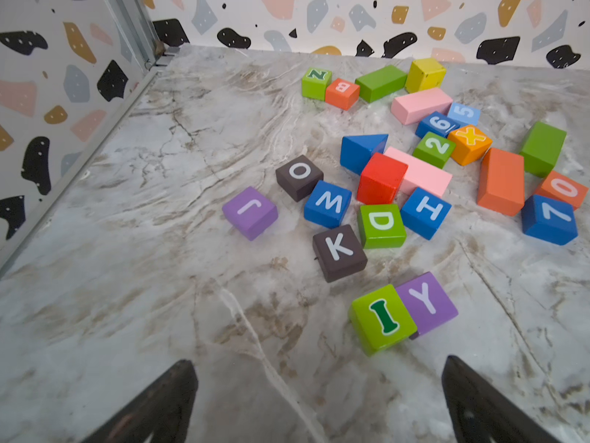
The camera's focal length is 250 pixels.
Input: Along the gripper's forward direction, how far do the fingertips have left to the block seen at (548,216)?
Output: Approx. 0.11 meters.
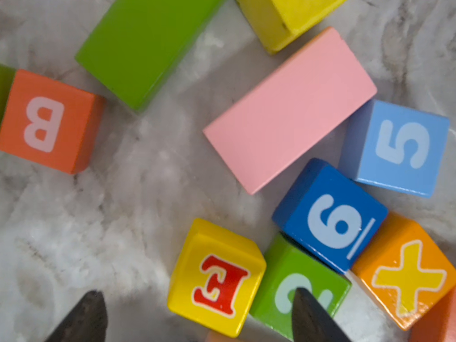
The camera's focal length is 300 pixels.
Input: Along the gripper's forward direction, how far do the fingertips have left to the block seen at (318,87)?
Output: Approx. 0.04 meters.
